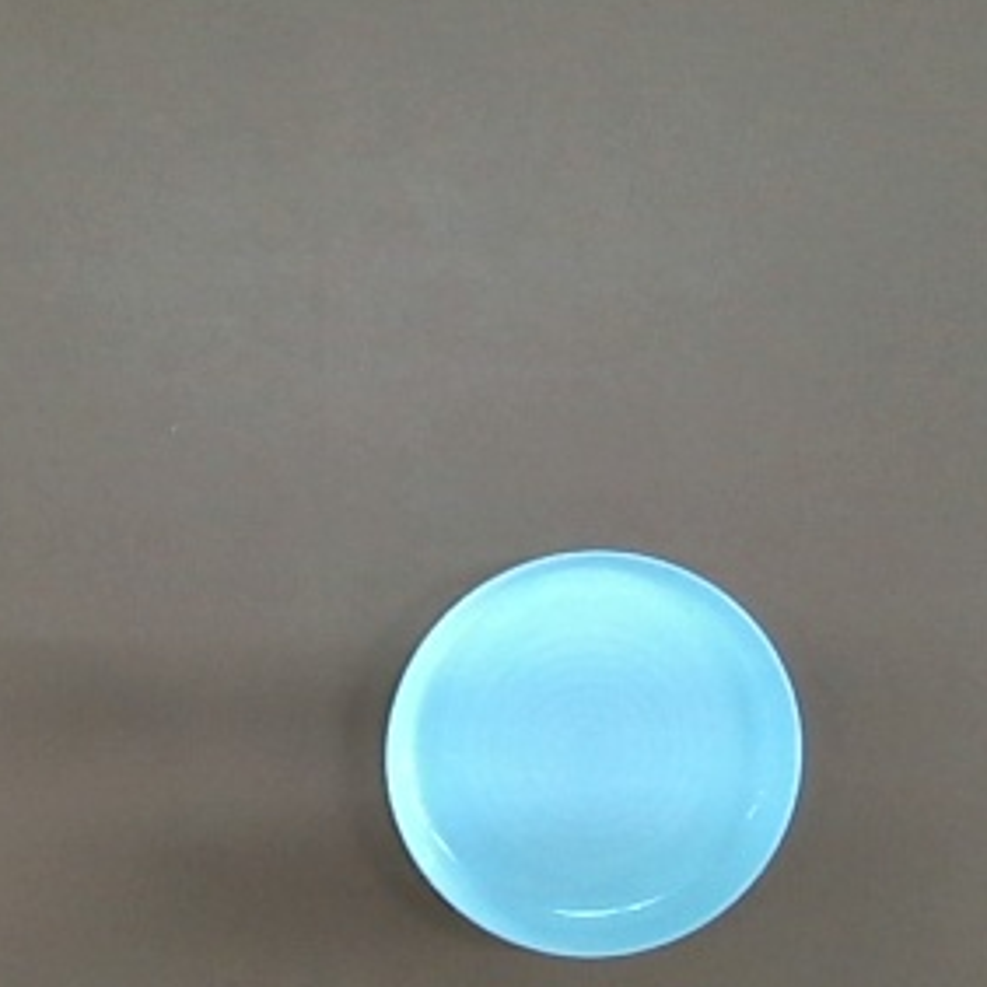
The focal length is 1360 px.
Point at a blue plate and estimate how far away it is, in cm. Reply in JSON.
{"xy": [596, 726], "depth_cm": 61.4}
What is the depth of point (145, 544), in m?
0.610
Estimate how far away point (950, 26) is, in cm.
58.0
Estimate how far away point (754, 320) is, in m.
0.596
